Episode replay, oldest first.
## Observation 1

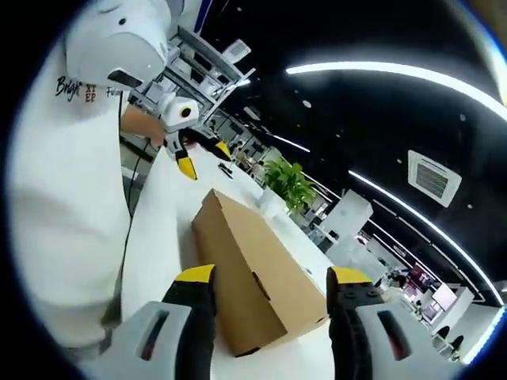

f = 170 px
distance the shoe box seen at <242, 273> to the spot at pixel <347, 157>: 14.5 ft
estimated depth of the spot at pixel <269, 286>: 0.6 ft
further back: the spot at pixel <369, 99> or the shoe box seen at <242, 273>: the spot at pixel <369, 99>
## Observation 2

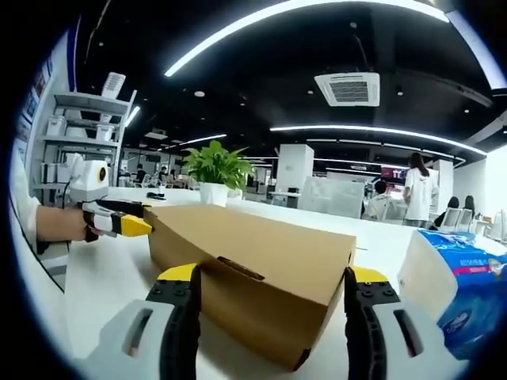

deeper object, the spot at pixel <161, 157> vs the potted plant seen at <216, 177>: the spot at pixel <161, 157>
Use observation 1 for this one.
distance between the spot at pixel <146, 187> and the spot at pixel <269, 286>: 1.0 ft
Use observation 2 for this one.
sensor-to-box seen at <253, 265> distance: 0.3 ft
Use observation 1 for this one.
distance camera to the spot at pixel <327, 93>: 8.1 ft
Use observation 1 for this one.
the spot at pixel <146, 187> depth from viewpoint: 1.0 ft
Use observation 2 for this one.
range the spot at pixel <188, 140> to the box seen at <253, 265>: 20.2 ft
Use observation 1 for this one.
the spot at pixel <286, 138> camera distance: 17.7 ft
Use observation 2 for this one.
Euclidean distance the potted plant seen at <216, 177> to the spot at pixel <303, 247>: 2.3 ft
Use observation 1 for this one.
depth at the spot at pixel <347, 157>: 12.9 ft
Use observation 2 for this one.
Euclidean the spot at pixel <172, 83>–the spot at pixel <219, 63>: 3.8 ft
